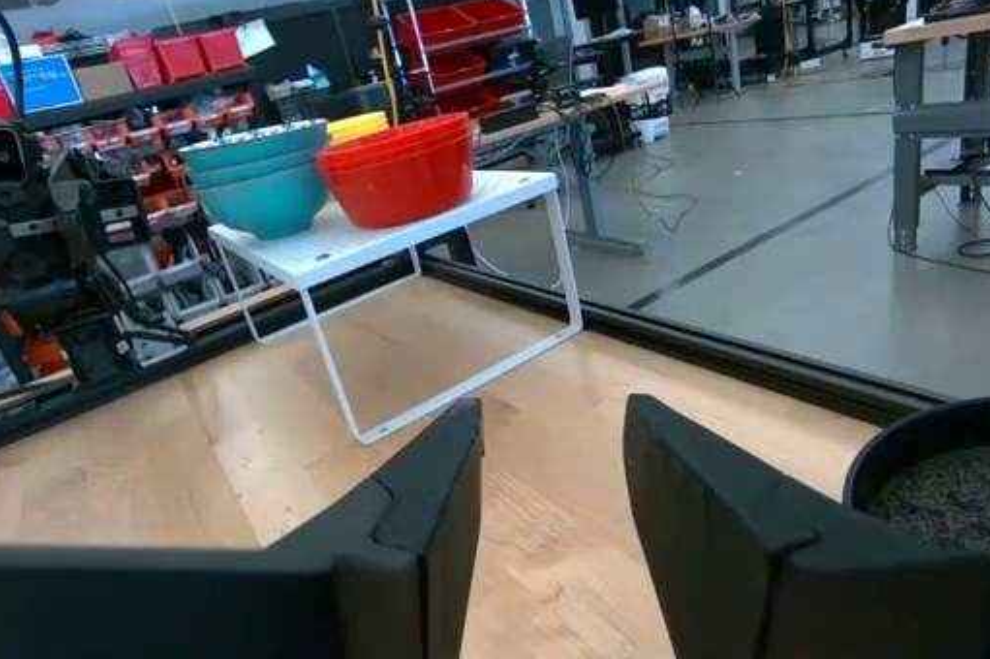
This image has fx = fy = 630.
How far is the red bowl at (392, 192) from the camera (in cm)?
45.1
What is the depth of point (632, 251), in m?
3.262
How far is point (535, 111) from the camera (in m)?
3.038
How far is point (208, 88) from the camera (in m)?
2.151
